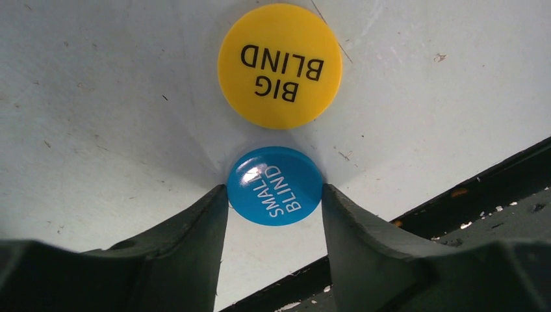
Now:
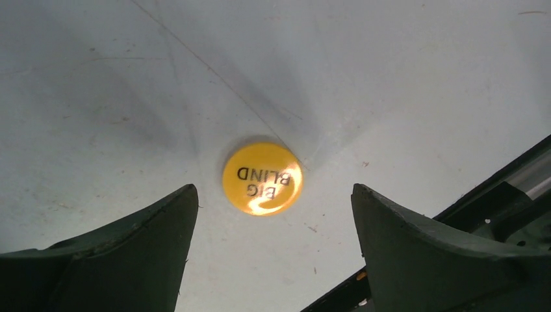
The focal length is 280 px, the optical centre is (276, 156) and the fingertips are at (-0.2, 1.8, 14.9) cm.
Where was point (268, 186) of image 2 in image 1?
[288, 80]
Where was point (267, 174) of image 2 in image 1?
[287, 60]
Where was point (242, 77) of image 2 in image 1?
out of view
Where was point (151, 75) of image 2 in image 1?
out of view
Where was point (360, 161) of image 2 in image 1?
[432, 52]
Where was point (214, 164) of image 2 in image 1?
[205, 38]
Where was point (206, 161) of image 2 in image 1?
[194, 31]
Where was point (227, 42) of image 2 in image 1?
out of view
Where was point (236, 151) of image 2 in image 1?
[240, 15]
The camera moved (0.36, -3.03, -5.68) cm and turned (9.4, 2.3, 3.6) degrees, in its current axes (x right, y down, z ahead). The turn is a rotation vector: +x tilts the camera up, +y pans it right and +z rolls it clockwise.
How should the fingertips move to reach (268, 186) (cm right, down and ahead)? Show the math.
In image 1: (288, 80)
Lens distortion: small
Corrected for the turn = (288, 80) rotated by (-9.4, -2.3, -3.6) degrees = (273, 127)
Disparity in y = 127 - 186 = -59 px
Pixels from centre = 127 - 156 = -29 px
Depth = (focal length * move down - pixels from centre * move ahead) / disparity = (280 * (-3.03) - (-29) * (-5.68)) / (-59) = (-848.4 - 164.72) / (-59) = -1013.12 / (-59) = 17.2 cm
Right of the camera = (x - centre x) * depth / focal length = (268 - 276) * 17.2 / 280 = -0.5 cm
Down from the camera = (y - centre y) * depth / focal length = (186 - 156) * 17.2 / 280 = 1.8 cm
Offset = (right, down, depth) - fingertips = (-0.5, 1.8, 17.2) - (-0.2, 1.8, 14.9) = (-0.3, 0.0, 2.3) cm
Between the fingers? maybe
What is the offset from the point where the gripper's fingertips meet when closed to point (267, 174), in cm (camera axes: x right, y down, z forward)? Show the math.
In image 1: (287, 60)
Lens distortion: small
Corrected for the turn = (287, 60) rotated by (-9.4, -2.3, -3.6) degrees = (271, 109)
Disparity in y = 109 - 174 = -65 px
Pixels from centre = 109 - 156 = -47 px
Depth = (focal length * move down - pixels from centre * move ahead) / disparity = (280 * (-3.03) - (-47) * (-5.68)) / (-65) = (-848.4 - 266.96) / (-65) = -1115.36 / (-65) = 17.2 cm
Right of the camera = (x - centre x) * depth / focal length = (267 - 276) * 17.2 / 280 = -0.6 cm
Down from the camera = (y - centre y) * depth / focal length = (174 - 156) * 17.2 / 280 = 1.1 cm
Offset = (right, down, depth) - fingertips = (-0.6, 1.1, 17.2) - (-0.2, 1.8, 14.9) = (-0.4, -0.7, 2.3) cm
Between the fingers? no
